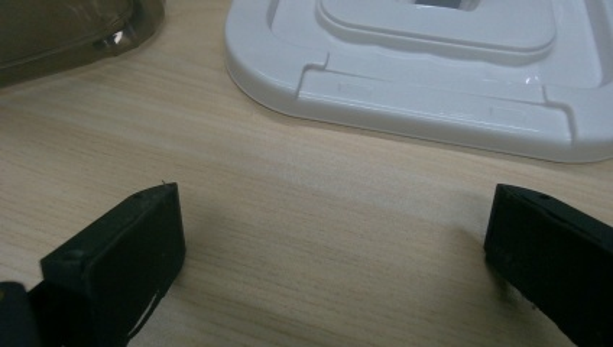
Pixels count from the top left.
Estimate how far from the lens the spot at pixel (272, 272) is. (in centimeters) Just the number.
9.4
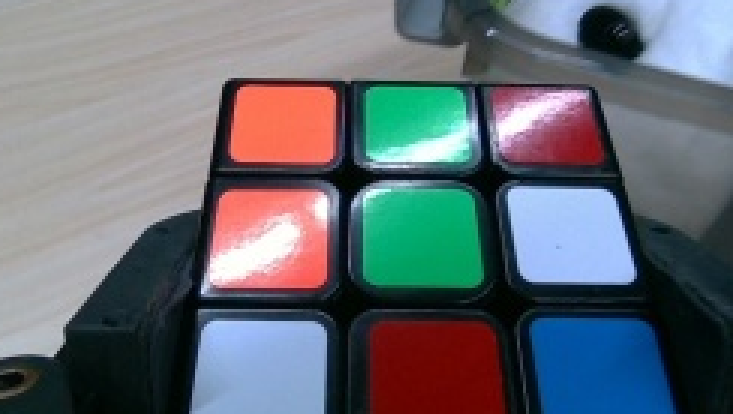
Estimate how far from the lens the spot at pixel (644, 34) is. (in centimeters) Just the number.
22.7
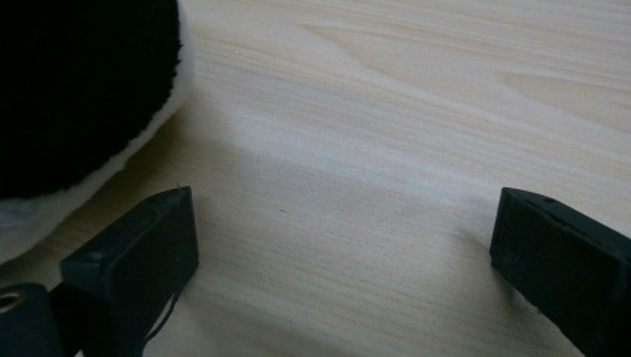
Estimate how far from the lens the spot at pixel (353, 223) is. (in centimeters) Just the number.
10.3
